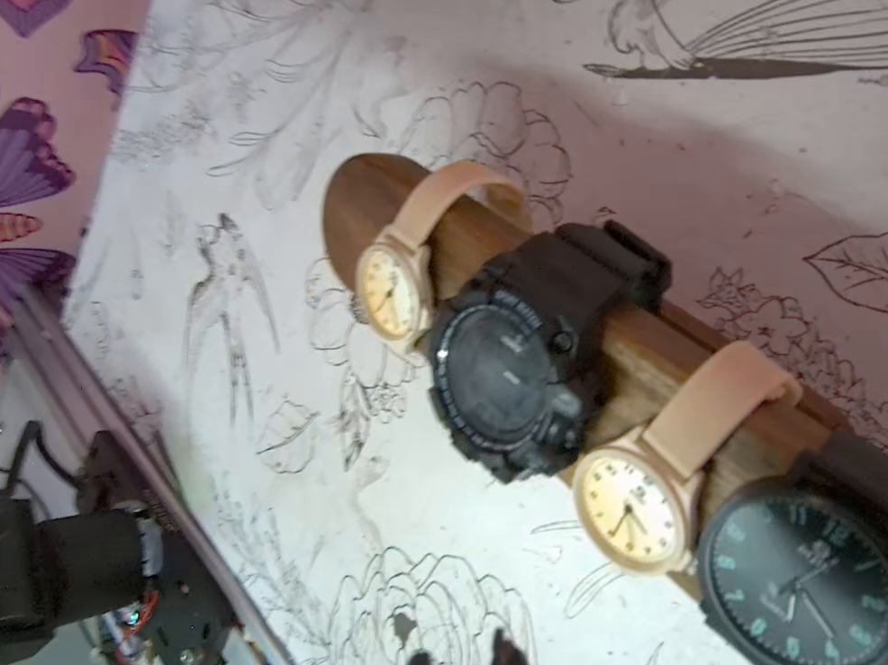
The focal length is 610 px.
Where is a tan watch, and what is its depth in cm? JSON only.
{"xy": [635, 477], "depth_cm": 14.9}
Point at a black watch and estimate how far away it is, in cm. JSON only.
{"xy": [515, 338], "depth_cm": 15.9}
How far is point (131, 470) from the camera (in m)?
0.45
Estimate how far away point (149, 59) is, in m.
0.48
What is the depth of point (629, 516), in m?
0.15
